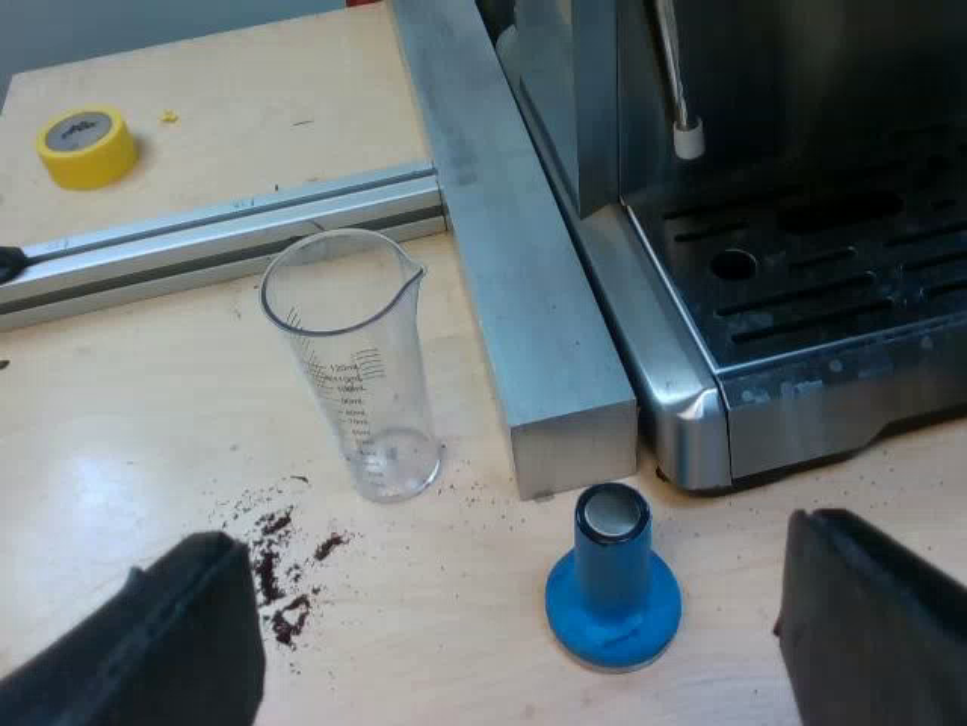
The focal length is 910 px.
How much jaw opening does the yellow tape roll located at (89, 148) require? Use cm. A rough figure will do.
about 5 cm
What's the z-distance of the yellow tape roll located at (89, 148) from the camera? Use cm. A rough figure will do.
about 56 cm
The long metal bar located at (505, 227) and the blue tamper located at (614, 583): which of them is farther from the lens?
the long metal bar
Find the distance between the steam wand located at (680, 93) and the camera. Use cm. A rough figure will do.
about 38 cm
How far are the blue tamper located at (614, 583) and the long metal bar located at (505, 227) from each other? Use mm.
about 187 mm
